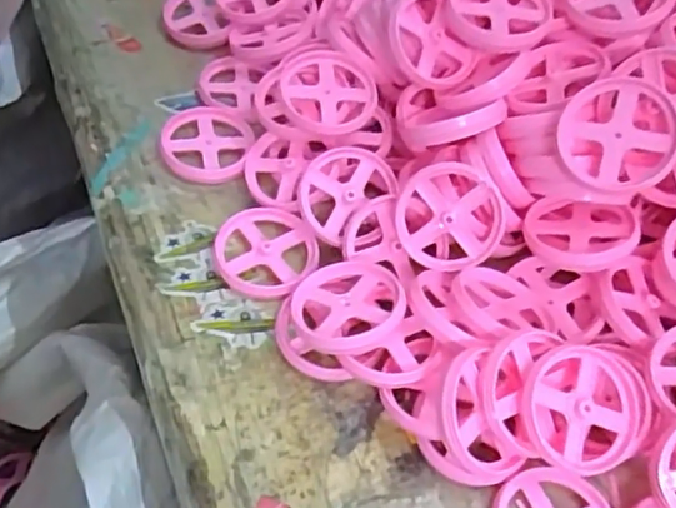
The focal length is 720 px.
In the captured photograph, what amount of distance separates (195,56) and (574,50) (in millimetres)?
290

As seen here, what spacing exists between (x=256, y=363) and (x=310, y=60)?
215 millimetres

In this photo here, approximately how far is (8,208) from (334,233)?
471 millimetres

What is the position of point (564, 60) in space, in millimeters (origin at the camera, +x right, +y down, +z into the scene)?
(148, -127, 472)

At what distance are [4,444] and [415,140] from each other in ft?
1.965

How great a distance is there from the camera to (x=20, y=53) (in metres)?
0.629

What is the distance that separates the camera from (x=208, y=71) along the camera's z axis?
559 mm

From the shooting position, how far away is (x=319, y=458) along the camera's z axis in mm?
382

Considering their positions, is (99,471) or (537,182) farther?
(537,182)

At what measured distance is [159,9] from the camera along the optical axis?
60.5cm

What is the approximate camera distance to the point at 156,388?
0.396m

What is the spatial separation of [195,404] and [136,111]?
9.29 inches

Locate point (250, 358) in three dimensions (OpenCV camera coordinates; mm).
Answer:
(-51, 60, 416)

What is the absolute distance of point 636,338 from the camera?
41.5 cm

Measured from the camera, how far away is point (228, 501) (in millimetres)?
363

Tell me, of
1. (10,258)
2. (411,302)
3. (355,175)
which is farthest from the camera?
(10,258)

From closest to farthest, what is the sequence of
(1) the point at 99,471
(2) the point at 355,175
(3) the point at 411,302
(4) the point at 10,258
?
(1) the point at 99,471 < (3) the point at 411,302 < (2) the point at 355,175 < (4) the point at 10,258

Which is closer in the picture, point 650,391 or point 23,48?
point 650,391

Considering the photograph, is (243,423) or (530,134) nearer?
(243,423)

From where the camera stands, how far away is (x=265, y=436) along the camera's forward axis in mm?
387

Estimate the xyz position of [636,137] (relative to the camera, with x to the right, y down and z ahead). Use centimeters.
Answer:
(16.6, -6.5, 40.0)

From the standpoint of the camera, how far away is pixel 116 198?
473 mm

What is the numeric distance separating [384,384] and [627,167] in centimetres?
19.5
